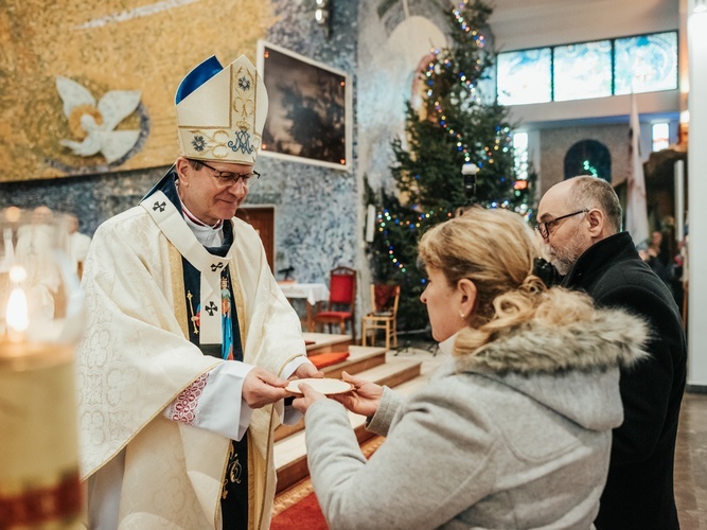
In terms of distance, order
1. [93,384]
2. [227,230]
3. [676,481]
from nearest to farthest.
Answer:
1. [93,384]
2. [227,230]
3. [676,481]

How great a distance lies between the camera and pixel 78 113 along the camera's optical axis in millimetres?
10194

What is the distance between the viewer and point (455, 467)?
3.35ft

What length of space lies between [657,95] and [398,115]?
22.6 feet

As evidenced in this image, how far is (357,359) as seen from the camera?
264 inches

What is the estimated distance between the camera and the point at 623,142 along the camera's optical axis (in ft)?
50.0

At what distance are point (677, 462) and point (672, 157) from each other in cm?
1054

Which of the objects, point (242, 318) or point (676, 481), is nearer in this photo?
point (242, 318)

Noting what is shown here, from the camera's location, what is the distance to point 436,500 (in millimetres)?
1029

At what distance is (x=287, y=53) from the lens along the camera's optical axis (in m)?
7.50

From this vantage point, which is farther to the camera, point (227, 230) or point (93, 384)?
point (227, 230)

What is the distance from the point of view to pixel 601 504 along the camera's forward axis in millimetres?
1852

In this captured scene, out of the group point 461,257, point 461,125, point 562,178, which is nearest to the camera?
point 461,257

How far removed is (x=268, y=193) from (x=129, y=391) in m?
8.46

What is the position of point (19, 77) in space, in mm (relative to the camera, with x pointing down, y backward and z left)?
(-3171, -10651, 5659)

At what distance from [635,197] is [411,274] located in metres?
4.35

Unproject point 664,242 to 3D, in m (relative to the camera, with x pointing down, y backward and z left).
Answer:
(-0.46, -12.91, -6.32)

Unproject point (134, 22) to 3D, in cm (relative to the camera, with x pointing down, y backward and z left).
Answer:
(-381, -989, 345)

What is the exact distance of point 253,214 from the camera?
1020 centimetres

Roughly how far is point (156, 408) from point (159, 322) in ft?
0.82

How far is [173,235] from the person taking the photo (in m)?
1.91

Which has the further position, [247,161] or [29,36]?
[29,36]

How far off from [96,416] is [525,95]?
15.1m
